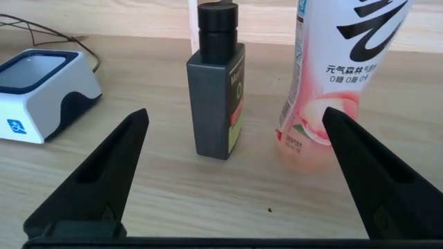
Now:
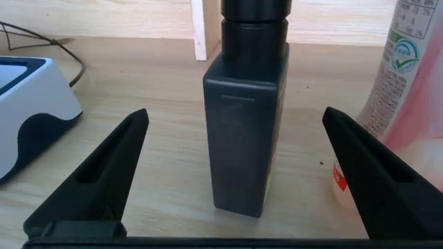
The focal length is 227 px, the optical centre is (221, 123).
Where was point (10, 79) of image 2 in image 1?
[54, 67]
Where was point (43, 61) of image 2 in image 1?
[76, 53]
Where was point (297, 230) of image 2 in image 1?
[251, 168]
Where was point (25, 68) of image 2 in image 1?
[64, 59]
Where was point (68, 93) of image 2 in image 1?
[92, 78]
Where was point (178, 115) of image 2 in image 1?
[176, 97]
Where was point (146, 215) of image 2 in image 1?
[151, 159]
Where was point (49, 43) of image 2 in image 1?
[67, 40]
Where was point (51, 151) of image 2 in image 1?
[81, 120]
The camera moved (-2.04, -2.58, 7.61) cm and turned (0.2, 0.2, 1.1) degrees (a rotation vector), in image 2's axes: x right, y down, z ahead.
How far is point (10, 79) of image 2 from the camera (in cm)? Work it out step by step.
In image 1: (54, 67)
Lens distortion: small
Corrected for the turn = (54, 67) rotated by (-0.2, -0.2, -1.1) degrees = (52, 71)
Disparity in x = 52 - 10 = 42 px
Pixels from centre = 52 - 221 = -169 px
Depth = (focal length * move right - pixels from centre * move ahead) / disparity = (227 * (-2.04) - (-169) * 7.61) / 42 = (-463.08 - (-1286.09)) / 42 = 823.01 / 42 = 19.6 cm
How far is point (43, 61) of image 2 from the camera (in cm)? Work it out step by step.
In image 1: (76, 53)
Lens distortion: small
Corrected for the turn = (76, 53) rotated by (-0.2, -0.2, -1.1) degrees = (74, 57)
Disparity in x = 74 - 43 = 31 px
Pixels from centre = 74 - 221 = -147 px
Depth = (focal length * move right - pixels from centre * move ahead) / disparity = (227 * (-2.04) - (-147) * 7.61) / 31 = (-463.08 - (-1118.67)) / 31 = 655.59 / 31 = 21.1 cm
